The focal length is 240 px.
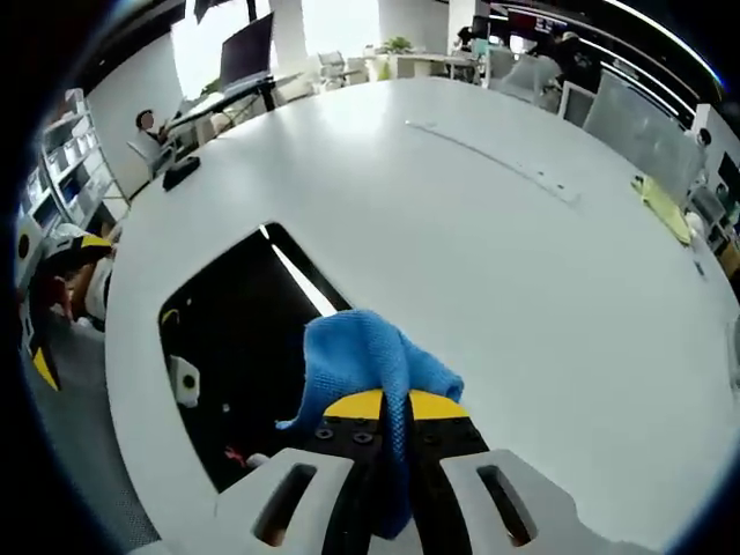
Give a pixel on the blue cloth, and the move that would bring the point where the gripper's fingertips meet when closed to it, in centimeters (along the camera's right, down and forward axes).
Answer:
(364, 364), offset (-2.2, -1.3, -0.7)

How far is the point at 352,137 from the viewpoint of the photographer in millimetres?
328

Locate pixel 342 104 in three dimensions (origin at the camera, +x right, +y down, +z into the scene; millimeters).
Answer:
(-103, -428, 465)

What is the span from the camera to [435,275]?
0.177 m

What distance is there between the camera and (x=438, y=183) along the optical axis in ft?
0.801

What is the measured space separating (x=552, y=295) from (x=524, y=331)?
0.046 m

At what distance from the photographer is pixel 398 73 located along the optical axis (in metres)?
2.704

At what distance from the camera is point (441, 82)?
25.88 inches

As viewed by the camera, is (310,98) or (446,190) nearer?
(446,190)

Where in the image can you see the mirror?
(231,347)

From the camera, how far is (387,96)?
19.54 inches

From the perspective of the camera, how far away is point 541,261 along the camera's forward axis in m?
0.181

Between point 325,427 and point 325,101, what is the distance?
711mm

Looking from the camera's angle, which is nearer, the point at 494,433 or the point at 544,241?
the point at 494,433

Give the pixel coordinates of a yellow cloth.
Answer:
(661, 206)

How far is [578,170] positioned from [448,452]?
463 millimetres

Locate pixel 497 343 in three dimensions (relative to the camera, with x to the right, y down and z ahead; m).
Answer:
(0.074, 0.040, 0.145)

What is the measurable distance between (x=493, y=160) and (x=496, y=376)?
28.1 cm

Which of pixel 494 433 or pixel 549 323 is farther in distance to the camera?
pixel 549 323

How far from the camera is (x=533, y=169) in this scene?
273 mm
